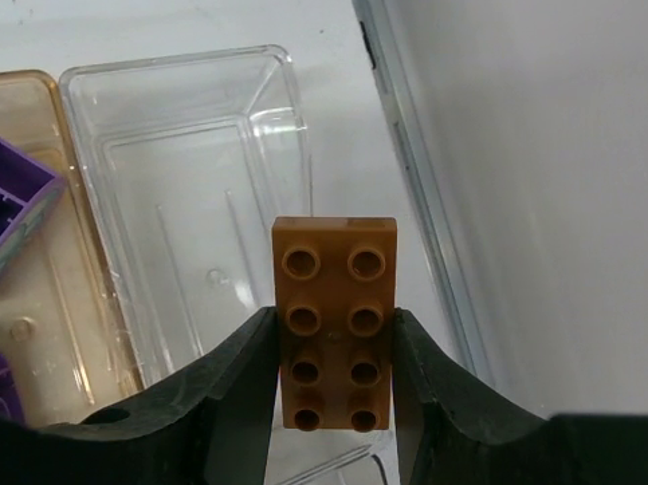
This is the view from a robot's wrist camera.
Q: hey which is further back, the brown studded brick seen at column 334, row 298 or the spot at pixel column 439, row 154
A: It's the spot at pixel column 439, row 154.
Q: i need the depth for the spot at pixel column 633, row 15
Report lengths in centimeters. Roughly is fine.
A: That's 19 centimeters.
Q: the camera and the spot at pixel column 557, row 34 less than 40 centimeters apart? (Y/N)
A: Y.
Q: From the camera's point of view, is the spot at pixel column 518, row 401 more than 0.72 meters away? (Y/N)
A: N.
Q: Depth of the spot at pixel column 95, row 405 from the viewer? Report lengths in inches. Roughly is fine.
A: It's 9 inches away.
